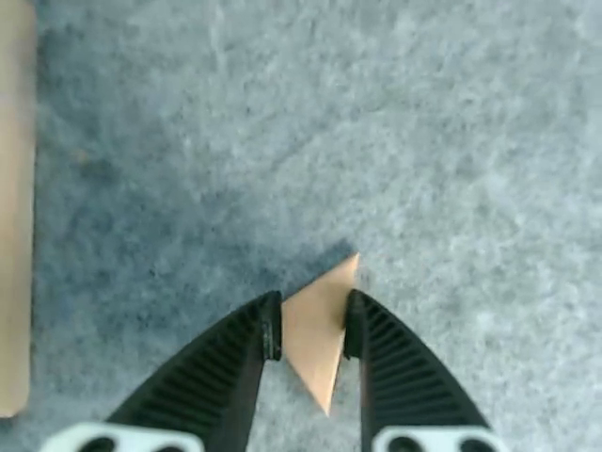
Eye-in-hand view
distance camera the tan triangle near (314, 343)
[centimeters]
12.1 cm
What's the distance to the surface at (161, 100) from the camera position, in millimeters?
126 mm
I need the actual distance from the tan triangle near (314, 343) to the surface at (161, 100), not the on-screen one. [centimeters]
8.4 cm
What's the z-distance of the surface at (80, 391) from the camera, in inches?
5.1 in
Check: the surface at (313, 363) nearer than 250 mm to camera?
yep
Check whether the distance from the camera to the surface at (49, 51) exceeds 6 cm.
yep
